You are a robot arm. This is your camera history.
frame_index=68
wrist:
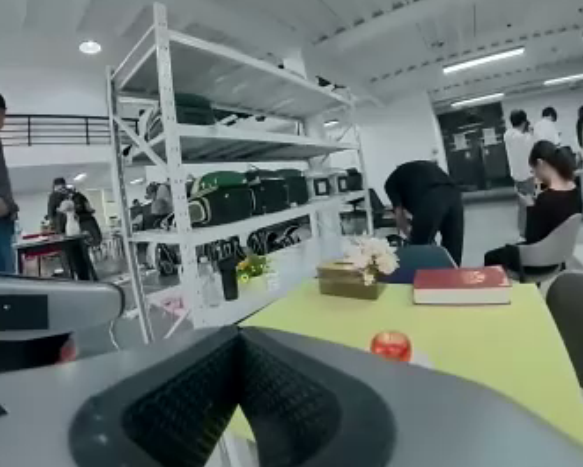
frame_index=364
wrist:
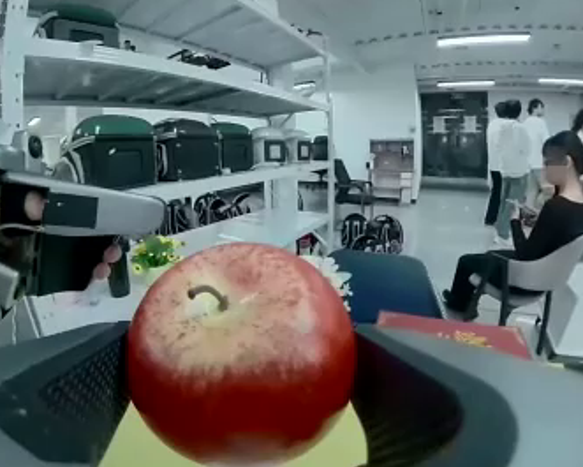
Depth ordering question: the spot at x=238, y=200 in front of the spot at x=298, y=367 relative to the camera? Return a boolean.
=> False
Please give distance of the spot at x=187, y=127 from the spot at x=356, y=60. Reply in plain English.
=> Approximately 4.48 m.
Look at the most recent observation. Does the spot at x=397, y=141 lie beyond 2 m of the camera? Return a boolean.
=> True
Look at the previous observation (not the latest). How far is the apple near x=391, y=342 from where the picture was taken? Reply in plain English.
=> It's 0.49 m away.
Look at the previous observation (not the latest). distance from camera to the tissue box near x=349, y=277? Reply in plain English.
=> It's roughly 0.87 m from the lens.
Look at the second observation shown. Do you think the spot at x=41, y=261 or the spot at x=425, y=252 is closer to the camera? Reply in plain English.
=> The spot at x=41, y=261, I think.
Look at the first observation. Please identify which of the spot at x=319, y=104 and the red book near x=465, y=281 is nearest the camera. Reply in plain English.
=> It looks like the red book near x=465, y=281 is nearer.
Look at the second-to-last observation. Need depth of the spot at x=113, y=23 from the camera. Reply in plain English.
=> Depth: 3.14 m.
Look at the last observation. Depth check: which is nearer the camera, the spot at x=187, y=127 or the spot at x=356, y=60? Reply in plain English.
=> Going with the spot at x=187, y=127.
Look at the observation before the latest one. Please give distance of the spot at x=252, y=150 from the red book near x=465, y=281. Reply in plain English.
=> Roughly 1.38 m.
